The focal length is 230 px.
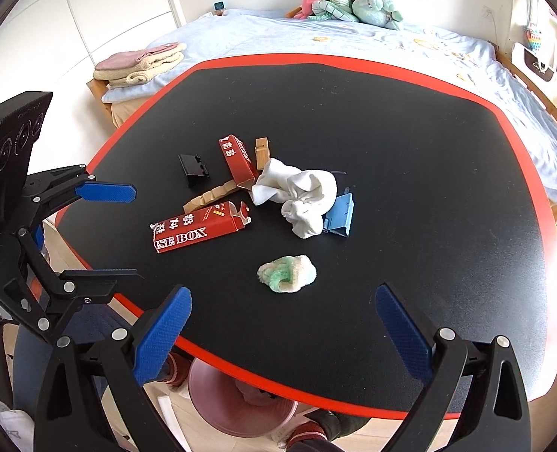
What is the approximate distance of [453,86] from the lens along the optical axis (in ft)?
0.94

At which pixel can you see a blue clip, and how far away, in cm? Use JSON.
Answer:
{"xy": [340, 214], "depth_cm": 16.7}

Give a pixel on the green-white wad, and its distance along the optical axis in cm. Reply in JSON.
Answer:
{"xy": [288, 272], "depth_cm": 14.6}

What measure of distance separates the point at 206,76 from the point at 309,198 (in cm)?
40.3

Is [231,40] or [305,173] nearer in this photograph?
[305,173]

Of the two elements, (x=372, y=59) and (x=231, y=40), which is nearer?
(x=372, y=59)

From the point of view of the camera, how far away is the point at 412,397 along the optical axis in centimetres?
10.3

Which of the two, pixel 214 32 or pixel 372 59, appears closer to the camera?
pixel 372 59

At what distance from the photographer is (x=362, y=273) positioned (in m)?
0.16

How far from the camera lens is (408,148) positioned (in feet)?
0.69

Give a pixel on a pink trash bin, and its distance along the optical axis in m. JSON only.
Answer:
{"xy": [241, 403], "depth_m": 0.433}

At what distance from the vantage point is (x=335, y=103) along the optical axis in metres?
0.27

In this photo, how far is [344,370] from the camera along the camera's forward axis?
0.12 meters

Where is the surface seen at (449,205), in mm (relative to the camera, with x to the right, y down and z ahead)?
(158, -19, 170)

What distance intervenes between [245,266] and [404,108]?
0.28 metres

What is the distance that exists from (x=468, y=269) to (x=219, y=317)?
0.660ft

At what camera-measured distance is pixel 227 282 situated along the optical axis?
0.17 meters

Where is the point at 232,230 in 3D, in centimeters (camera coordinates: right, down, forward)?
(-3.8, 0.3, 18.6)

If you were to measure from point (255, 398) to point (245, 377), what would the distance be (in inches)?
18.56

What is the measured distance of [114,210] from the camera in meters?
0.23
